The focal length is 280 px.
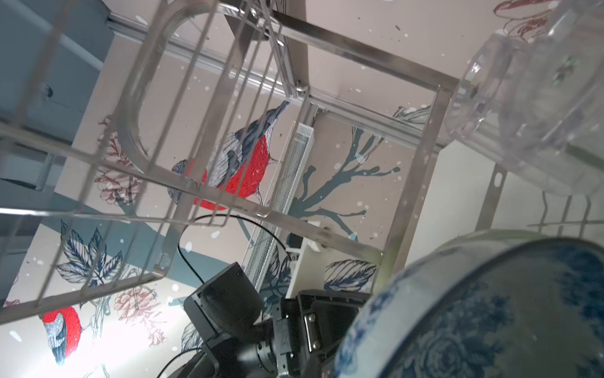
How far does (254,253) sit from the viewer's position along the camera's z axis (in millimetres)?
718

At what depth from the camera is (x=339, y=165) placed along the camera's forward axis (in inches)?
30.15

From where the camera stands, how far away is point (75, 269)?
80.1 cm

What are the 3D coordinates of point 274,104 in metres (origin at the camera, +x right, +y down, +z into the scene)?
(-0.071, -0.215, 0.805)

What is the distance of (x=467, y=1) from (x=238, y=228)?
654 mm

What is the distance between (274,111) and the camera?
802 mm

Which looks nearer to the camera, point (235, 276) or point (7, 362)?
point (235, 276)

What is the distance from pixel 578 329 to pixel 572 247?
0.139ft

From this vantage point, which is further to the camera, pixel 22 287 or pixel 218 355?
pixel 22 287

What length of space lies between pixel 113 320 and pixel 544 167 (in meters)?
0.948

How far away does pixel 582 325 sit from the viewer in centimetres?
9.2

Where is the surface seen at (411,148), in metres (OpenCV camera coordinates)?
(0.302, -0.104, 0.749)

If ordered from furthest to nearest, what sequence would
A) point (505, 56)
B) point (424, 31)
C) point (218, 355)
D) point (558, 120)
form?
point (424, 31), point (218, 355), point (505, 56), point (558, 120)

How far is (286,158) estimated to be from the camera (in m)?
0.748

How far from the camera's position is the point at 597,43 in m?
0.083

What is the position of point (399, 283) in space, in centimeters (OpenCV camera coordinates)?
(2.7, 2.5, 7.4)

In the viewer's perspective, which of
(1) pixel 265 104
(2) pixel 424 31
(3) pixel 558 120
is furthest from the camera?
(1) pixel 265 104

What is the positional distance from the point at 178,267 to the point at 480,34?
31.73 inches

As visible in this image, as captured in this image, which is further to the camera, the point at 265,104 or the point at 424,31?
the point at 265,104

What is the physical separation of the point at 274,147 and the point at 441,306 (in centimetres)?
75.0

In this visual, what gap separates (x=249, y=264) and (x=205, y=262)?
134 millimetres

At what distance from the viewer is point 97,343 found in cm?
76.8

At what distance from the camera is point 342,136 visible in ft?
2.541
